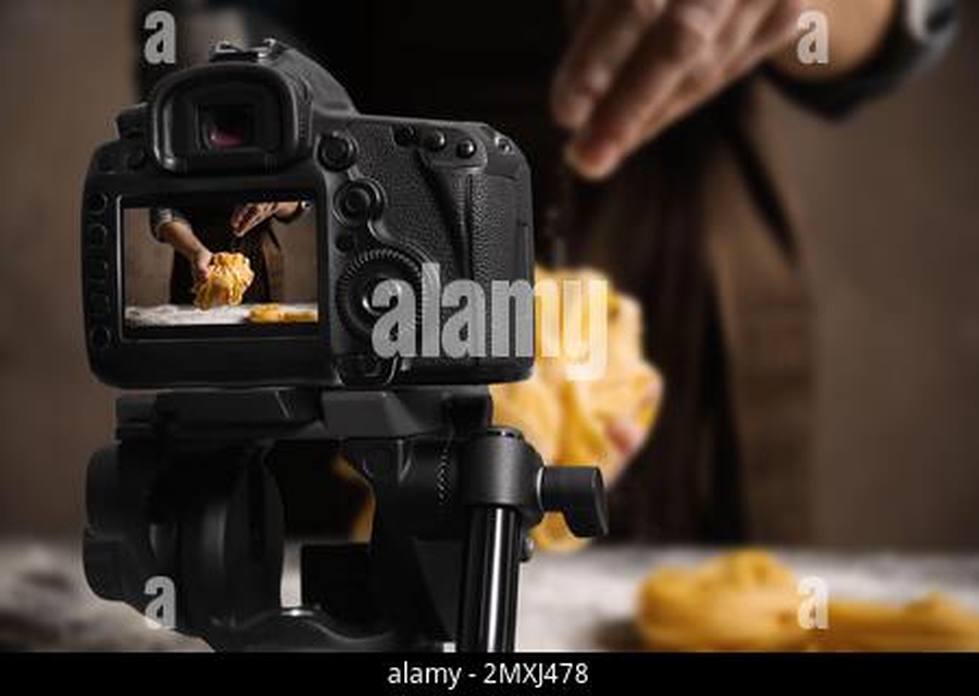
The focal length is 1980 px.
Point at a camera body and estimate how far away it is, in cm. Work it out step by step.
Pixel: (355, 212)
Edges: (85, 203), (529, 251)
Size in the image = sqrt((529 - 85)^2 + (251 - 203)^2) = 447 px
Real size: about 15.0 cm
Distance = focal length * real size / size in the image = 1980 * 15.0 / 447 = 66.4 cm
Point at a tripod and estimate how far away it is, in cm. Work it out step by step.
Pixel: (351, 592)
Edges: (90, 510), (603, 527)
Size in the image = sqrt((603 - 90)^2 + (527 - 510)^2) = 513 px
Real size: about 18.2 cm
Distance = focal length * real size / size in the image = 1980 * 18.2 / 513 = 70.2 cm
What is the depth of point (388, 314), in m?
0.65
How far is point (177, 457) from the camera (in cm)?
70.7
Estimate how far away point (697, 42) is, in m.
0.84
